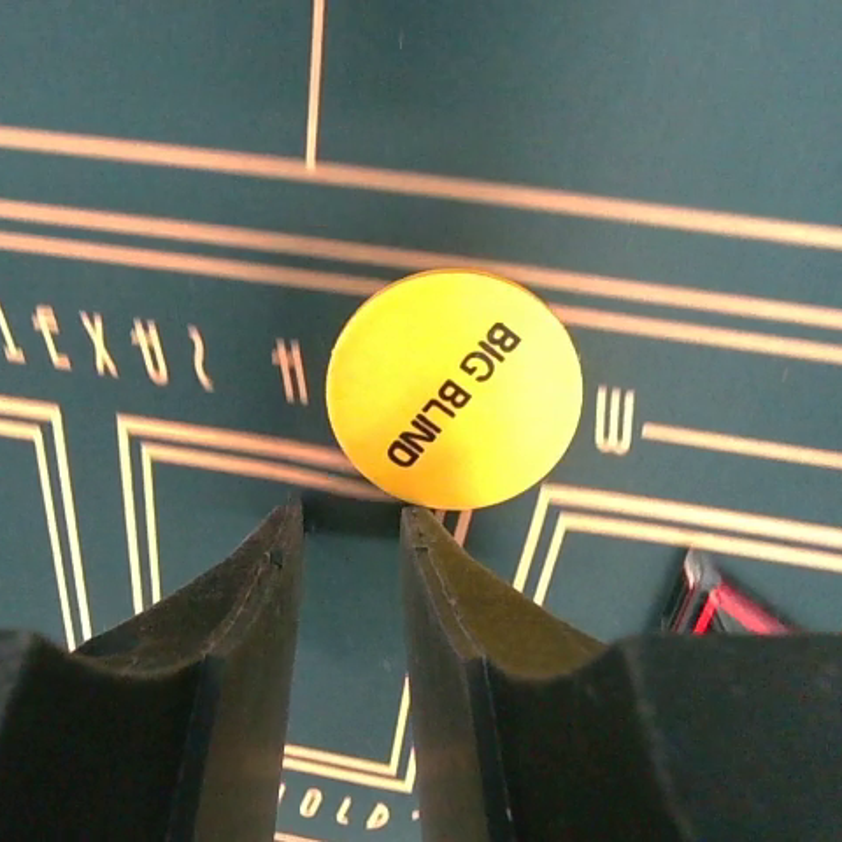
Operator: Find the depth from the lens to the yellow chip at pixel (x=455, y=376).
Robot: Close to 5.0 in.
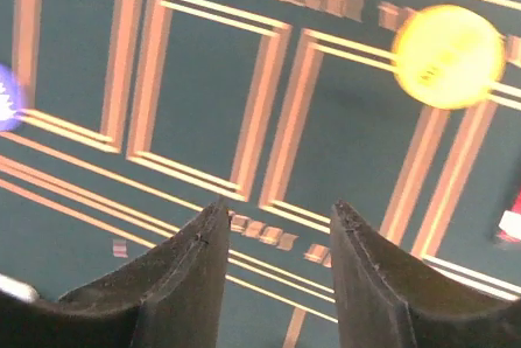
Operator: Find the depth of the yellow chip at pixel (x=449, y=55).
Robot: Close to 8.8 in.
